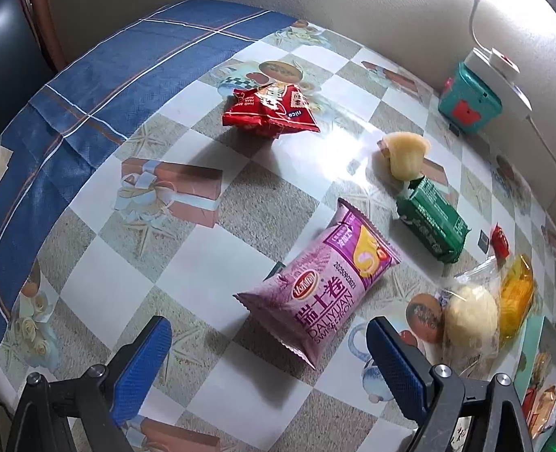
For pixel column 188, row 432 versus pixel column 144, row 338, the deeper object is pixel column 188, row 432.
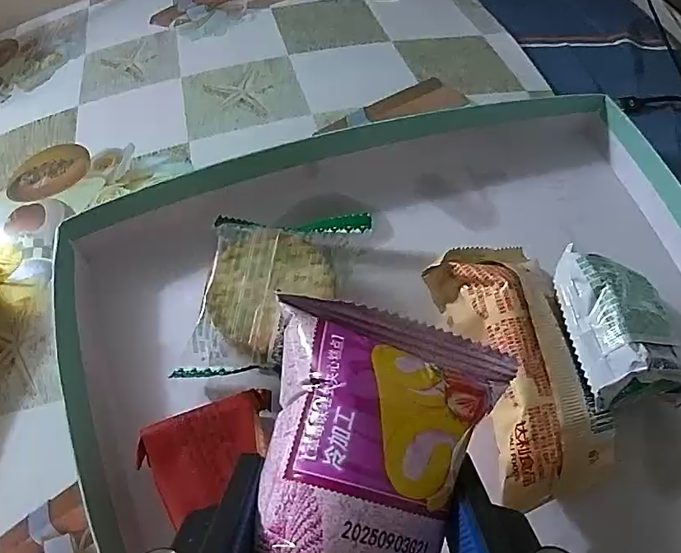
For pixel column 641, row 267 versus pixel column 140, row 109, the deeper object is pixel column 140, row 109.
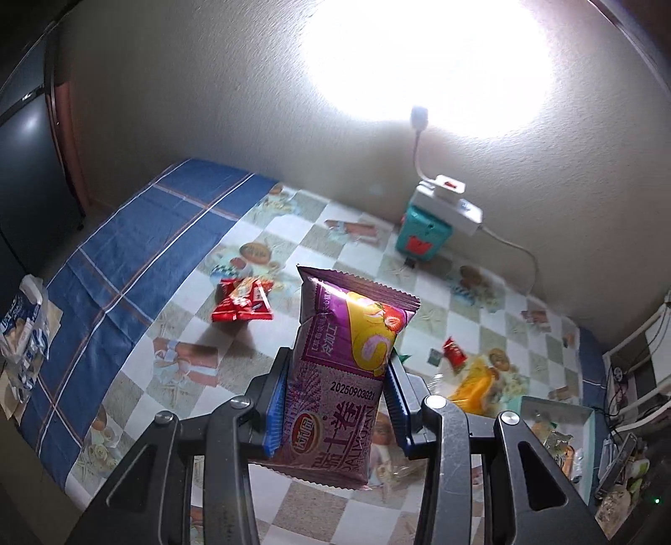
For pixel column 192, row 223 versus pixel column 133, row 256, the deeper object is pixel column 192, row 223.
